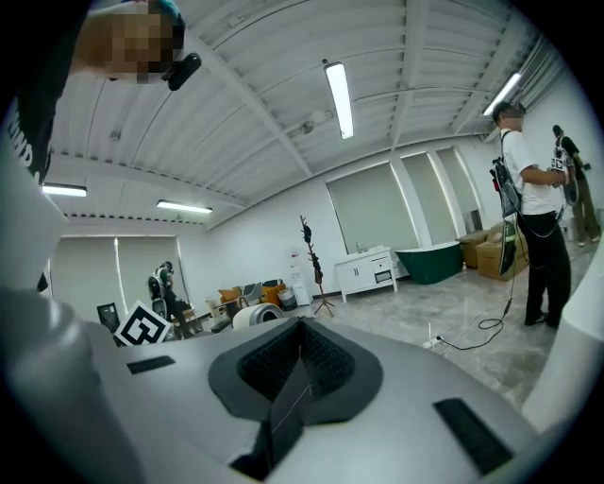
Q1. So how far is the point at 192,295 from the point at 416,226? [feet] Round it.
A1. 20 ft

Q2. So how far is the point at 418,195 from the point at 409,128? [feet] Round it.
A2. 5 ft

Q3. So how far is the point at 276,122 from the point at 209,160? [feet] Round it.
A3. 4 ft

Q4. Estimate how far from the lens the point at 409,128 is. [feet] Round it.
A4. 7 ft

